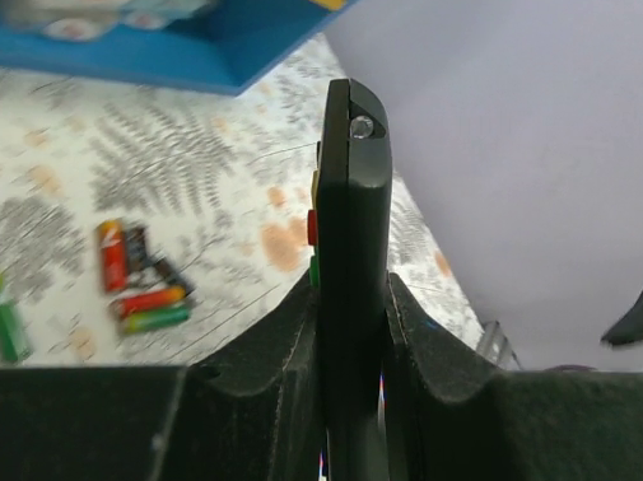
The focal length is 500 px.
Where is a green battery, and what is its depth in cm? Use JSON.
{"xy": [161, 318], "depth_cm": 28.9}
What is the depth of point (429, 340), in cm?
9.1
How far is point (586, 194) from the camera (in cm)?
71.8
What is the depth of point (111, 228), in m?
0.29
